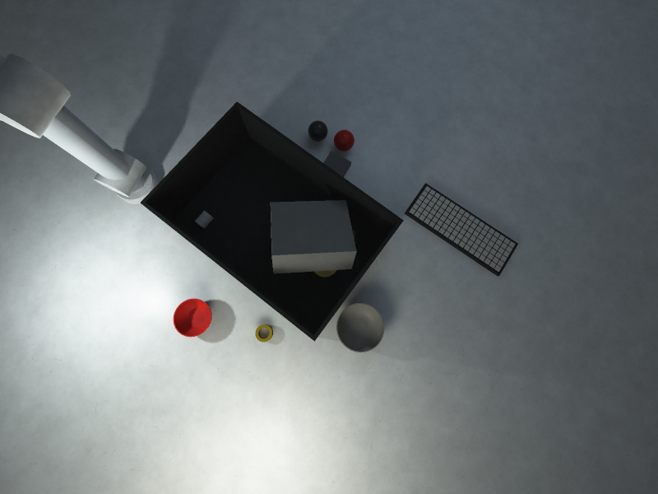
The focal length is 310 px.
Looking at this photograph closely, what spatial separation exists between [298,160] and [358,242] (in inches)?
12.62

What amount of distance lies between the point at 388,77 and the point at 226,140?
63.8 cm

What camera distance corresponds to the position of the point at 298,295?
97.7 centimetres

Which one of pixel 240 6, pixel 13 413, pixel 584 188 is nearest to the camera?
pixel 13 413

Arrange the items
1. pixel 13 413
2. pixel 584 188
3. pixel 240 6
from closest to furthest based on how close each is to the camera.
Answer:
pixel 13 413 → pixel 584 188 → pixel 240 6

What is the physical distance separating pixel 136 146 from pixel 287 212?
0.62 meters

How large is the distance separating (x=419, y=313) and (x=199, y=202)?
791 mm

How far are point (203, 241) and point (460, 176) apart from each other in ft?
2.91

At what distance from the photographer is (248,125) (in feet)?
3.28

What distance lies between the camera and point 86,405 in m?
0.90

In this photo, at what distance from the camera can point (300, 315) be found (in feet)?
3.16

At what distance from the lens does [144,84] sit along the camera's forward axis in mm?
1126

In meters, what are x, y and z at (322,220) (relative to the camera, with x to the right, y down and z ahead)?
(-0.020, -0.075, 0.886)

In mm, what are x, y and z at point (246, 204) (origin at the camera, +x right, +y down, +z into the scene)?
(-273, -140, 1036)

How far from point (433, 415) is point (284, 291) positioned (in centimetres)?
57.0

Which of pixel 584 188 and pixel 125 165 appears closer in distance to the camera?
pixel 125 165

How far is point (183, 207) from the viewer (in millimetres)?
1020

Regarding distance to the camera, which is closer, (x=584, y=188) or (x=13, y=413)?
(x=13, y=413)

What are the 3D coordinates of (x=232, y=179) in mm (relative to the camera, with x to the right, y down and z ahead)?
(-324, -225, 1054)

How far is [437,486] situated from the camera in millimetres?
877

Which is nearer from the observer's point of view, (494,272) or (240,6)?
(494,272)

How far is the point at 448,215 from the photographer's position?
40.76 inches

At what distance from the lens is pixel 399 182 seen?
1.07 m
